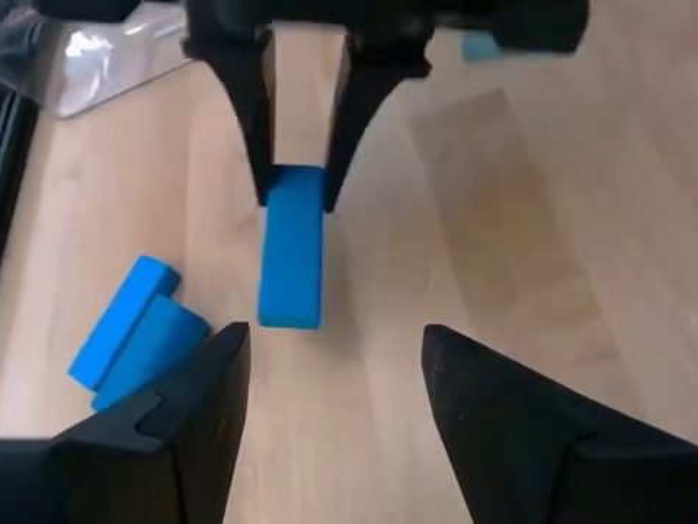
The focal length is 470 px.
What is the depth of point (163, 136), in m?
0.332
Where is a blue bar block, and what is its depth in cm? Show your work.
Position in the image: (293, 242)
Edge pixels: (263, 245), (321, 247)
Apparent size = sqrt((321 - 263)**2 + (247 - 245)**2) = 58 px
True size ~ 2.3 cm
Depth = focal length * true size / apparent size = 470 * 2.3 / 58 = 18.6 cm
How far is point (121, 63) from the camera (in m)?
0.390
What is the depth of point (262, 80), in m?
0.174
